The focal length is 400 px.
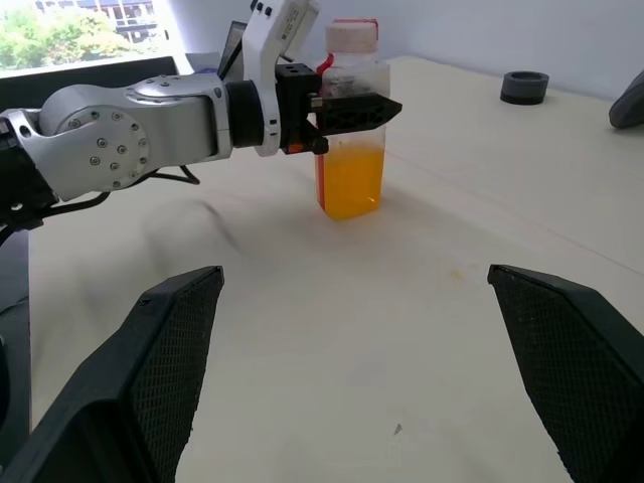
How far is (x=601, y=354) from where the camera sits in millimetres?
64

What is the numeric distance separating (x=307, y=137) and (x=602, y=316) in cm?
25.6

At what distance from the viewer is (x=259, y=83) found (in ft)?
0.893

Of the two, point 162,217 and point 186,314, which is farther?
point 162,217

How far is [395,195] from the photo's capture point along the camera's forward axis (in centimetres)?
40.8

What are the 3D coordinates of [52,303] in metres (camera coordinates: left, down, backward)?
(0.205, 0.049, -0.302)

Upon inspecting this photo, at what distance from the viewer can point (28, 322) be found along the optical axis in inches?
11.28

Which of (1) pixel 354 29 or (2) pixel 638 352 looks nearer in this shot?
(2) pixel 638 352

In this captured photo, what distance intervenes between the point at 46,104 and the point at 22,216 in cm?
7.2

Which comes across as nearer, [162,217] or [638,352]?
[638,352]

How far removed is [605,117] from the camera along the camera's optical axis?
54.8 centimetres

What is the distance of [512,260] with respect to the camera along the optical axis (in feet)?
1.018

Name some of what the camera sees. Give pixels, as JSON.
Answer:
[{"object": "small clear plastic bottle", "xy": [351, 175]}]

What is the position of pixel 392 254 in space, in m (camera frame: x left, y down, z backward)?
(-0.062, 0.012, -0.328)

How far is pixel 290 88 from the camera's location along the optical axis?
280 millimetres

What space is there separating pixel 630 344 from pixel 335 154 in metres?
0.277

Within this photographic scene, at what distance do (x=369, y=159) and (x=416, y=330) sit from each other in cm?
15.4

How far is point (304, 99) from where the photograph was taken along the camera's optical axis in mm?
288
